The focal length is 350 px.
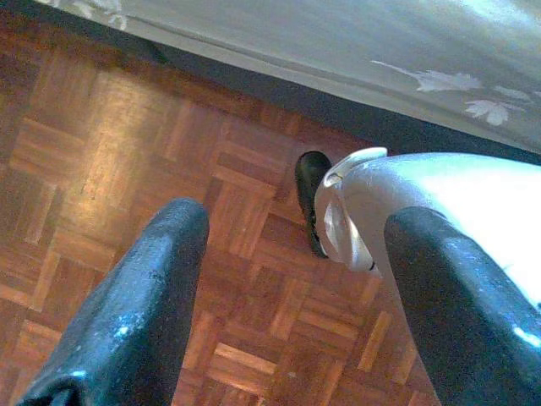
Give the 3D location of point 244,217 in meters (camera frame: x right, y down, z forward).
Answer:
(-0.055, 0.031, 0.672)

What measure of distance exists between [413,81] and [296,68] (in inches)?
5.19

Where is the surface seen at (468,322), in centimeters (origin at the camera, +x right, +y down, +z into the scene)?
(3.7, 2.3, 6.4)

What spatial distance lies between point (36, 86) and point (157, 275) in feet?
2.518

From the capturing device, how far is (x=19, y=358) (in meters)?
0.697

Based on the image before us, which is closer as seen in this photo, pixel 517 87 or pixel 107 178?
pixel 517 87

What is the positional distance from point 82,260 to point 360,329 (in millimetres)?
574

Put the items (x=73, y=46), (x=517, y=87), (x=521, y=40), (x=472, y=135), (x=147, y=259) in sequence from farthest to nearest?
(x=73, y=46)
(x=472, y=135)
(x=517, y=87)
(x=521, y=40)
(x=147, y=259)

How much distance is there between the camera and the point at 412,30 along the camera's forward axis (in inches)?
10.99

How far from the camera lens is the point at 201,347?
697 mm

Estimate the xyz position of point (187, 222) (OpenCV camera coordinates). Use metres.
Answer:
(-0.021, 0.005, 0.085)

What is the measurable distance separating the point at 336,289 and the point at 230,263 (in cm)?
21.7

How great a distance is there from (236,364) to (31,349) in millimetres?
417

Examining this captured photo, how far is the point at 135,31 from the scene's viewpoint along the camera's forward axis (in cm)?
43.9

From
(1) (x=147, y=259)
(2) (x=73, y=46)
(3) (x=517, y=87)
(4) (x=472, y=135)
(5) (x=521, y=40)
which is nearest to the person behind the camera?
(1) (x=147, y=259)

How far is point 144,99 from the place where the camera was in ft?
2.136

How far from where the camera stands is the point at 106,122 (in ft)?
2.154

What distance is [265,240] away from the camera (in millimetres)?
676

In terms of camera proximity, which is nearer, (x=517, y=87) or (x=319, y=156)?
(x=517, y=87)

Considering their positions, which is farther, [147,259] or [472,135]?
[472,135]

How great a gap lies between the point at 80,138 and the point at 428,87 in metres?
0.613

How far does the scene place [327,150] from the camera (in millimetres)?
659

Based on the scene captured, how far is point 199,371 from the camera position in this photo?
2.302 ft
